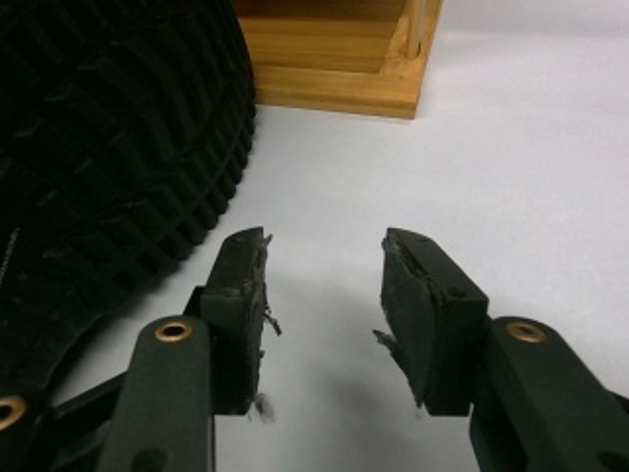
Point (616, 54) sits 21.9 centimeters from the camera.
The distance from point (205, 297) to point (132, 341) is 8.2 centimeters.
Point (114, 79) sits 11.8 centimeters from the camera.
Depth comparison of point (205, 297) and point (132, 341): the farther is point (132, 341).
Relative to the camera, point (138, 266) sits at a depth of 13.6 centimeters.
